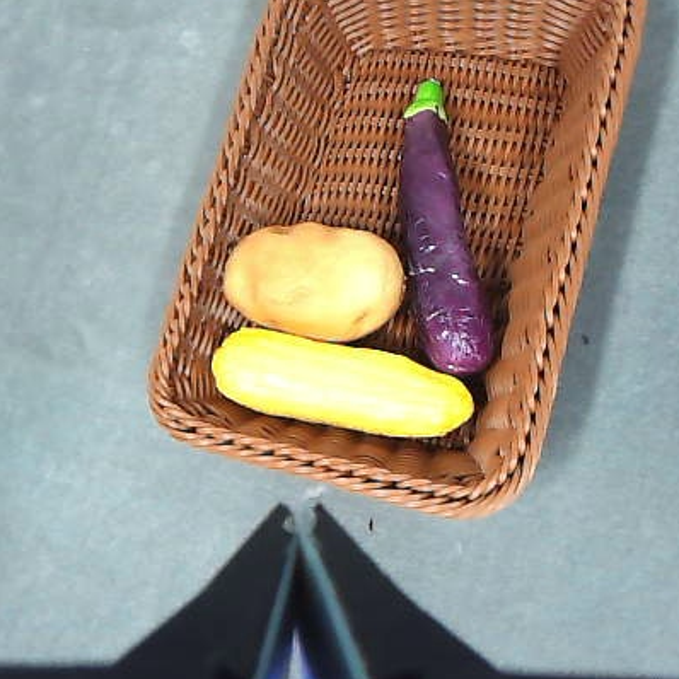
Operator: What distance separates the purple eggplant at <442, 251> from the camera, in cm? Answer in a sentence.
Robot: In camera coordinates, the purple eggplant at <442, 251> has a depth of 37.3 cm.
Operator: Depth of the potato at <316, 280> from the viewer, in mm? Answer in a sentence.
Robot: The potato at <316, 280> appears at a camera distance of 367 mm.
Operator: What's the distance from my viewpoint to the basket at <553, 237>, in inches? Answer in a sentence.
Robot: From the lens, the basket at <553, 237> is about 14.4 in away.
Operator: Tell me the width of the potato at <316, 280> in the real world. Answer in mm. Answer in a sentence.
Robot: The potato at <316, 280> is approximately 55 mm in width.
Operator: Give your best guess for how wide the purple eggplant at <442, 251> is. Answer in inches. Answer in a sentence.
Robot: The physical width of the purple eggplant at <442, 251> comes out to 1.1 in.
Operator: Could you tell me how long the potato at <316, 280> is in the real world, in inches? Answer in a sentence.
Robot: In the real world, the longest dimension of the potato at <316, 280> is about 3.5 in.
